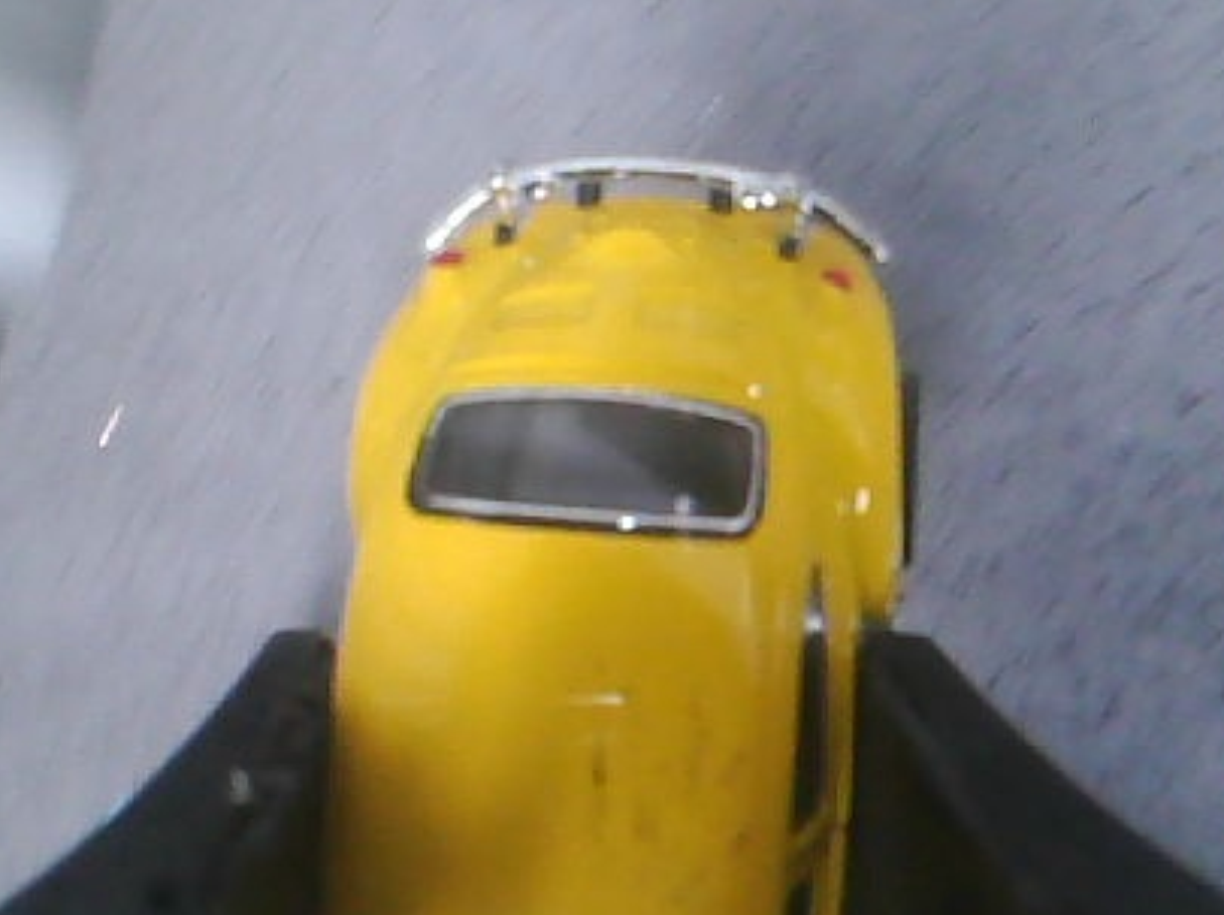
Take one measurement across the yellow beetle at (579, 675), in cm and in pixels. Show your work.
Real size ≈ 3.6 cm
Edge pixels: (341, 660), (850, 693)
Size in pixels = √((850 - 341)² + (693 - 660)²) = 510 px
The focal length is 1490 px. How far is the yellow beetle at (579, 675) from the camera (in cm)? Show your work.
Depth = focal length × real size / size in pixels = 1490 × 3.6 / 510 = 10.5 cm
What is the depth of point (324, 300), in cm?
37.2
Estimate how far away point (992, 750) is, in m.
0.09
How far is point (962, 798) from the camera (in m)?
0.09
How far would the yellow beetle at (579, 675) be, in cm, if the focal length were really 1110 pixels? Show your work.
Depth = focal length × real size / size in pixels = 1110 × 3.6 / 510 = 7.8 cm
